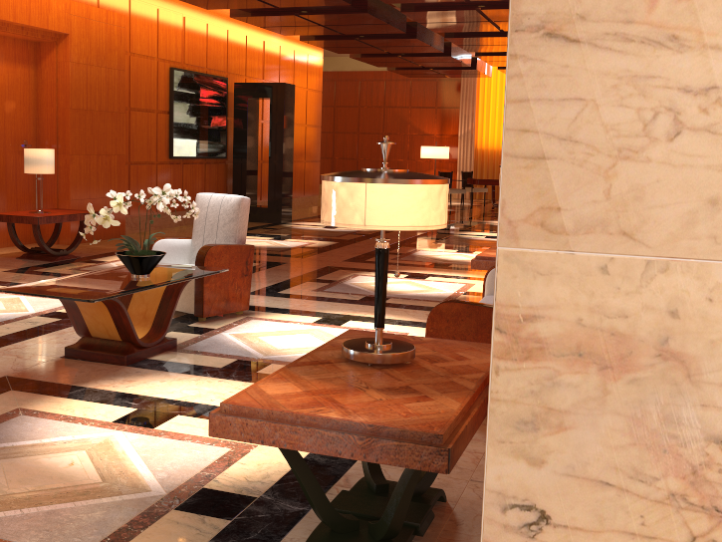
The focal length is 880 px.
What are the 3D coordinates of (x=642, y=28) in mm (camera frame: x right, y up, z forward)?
(452, 390, 1444)

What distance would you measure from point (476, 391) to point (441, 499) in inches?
31.2

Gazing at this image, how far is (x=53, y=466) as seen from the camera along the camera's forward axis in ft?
12.0

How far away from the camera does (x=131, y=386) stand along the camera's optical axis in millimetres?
4932

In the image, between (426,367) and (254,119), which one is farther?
(254,119)

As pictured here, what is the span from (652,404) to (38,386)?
4.07 meters

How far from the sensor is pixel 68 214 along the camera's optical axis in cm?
988

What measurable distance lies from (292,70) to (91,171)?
786 cm

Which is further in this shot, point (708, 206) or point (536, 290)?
point (536, 290)

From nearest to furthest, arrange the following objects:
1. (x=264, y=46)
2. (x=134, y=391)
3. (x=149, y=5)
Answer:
1. (x=134, y=391)
2. (x=149, y=5)
3. (x=264, y=46)

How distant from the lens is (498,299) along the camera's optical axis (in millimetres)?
1567

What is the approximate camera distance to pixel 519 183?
1.53m

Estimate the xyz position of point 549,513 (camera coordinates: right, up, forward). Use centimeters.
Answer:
(33, -43, 159)

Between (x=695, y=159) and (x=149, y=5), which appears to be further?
(x=149, y=5)

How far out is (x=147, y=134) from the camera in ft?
43.9

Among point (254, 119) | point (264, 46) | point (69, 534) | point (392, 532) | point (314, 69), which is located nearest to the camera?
point (392, 532)

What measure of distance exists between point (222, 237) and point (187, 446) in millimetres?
3345

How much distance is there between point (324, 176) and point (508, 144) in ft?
5.17

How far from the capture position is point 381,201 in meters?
2.93

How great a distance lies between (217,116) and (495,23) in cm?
508

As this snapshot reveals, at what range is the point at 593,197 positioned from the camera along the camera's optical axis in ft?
4.92

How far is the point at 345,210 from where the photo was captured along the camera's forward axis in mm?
2981

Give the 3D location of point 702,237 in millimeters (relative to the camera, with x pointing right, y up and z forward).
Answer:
(548, 54, 1457)
